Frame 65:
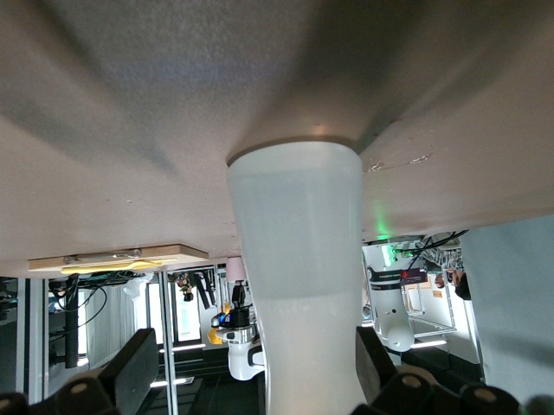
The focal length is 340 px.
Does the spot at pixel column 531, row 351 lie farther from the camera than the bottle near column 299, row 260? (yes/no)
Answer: Yes
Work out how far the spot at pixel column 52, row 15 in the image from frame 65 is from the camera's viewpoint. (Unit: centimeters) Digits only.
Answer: 7
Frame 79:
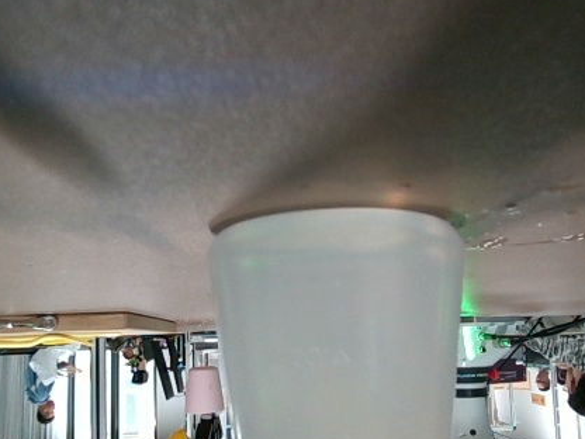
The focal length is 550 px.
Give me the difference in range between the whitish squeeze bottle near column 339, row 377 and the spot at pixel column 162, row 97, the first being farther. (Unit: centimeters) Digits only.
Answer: 5
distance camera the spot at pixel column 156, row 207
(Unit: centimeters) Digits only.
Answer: 13
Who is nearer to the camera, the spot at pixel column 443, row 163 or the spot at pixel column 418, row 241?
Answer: spot at pixel column 443, row 163
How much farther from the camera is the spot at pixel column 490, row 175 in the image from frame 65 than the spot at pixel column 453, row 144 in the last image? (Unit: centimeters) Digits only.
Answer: 19
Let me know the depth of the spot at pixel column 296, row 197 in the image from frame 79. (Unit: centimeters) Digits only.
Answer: 12
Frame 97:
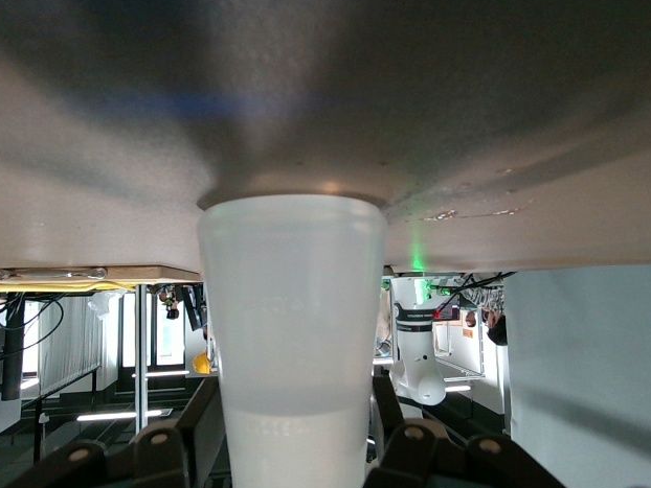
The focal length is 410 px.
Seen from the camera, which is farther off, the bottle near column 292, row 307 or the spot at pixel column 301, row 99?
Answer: bottle near column 292, row 307
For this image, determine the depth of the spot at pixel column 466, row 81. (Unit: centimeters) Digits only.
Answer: 6
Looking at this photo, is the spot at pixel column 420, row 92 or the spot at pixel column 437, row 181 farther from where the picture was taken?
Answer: spot at pixel column 437, row 181
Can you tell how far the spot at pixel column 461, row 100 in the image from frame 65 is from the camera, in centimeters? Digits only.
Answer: 13
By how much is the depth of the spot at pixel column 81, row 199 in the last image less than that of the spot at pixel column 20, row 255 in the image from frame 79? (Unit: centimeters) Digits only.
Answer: 6
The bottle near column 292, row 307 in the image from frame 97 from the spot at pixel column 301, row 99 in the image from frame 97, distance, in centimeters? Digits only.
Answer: 7
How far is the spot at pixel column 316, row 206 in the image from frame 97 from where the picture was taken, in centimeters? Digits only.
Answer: 12
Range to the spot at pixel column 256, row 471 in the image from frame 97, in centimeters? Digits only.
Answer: 13
